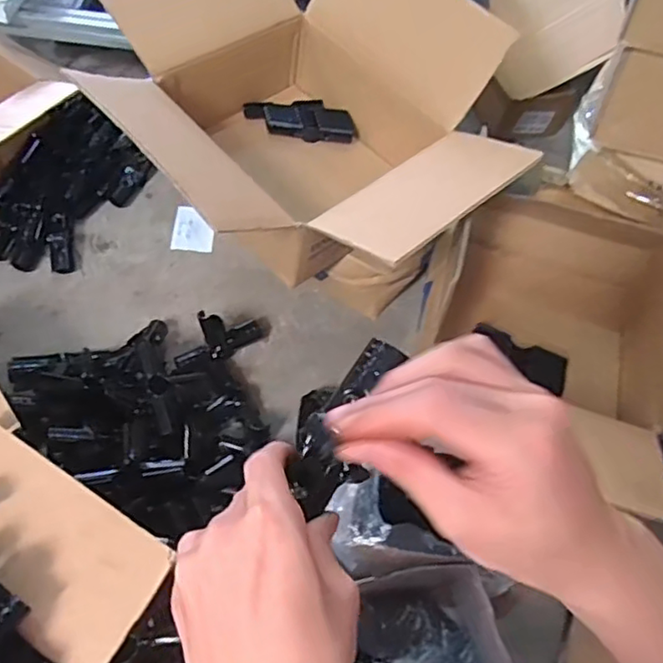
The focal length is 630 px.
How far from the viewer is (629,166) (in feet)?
2.786

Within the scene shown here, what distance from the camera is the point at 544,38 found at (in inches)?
45.38

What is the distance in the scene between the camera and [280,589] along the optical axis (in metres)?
0.274

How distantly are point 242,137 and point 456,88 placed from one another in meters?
0.338

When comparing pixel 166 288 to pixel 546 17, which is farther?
pixel 546 17

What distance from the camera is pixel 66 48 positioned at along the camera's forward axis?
1225mm

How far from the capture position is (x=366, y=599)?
27.64 inches

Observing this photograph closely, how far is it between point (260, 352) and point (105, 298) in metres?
0.252

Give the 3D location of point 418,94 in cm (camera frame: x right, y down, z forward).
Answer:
(11.6, -31.7, 84.9)

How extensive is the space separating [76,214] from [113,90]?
0.348 meters

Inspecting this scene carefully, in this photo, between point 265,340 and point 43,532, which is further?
point 265,340

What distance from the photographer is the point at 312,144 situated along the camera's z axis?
937 millimetres

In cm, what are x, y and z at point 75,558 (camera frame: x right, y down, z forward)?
(-24.6, 21.7, 59.9)

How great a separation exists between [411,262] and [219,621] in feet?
2.294

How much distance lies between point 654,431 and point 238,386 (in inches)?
20.04

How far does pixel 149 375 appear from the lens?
2.568 ft

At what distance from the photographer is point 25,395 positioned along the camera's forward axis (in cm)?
77.1

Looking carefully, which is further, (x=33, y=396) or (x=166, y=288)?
(x=166, y=288)

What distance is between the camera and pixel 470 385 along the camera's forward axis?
283 mm

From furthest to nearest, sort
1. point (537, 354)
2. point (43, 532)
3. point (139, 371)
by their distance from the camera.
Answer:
point (537, 354)
point (139, 371)
point (43, 532)

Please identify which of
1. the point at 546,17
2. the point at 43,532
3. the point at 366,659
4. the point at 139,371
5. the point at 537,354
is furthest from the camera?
the point at 546,17

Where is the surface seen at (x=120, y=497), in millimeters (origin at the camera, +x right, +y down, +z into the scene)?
(-240, 188, 712)

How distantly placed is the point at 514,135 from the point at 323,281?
0.512 m
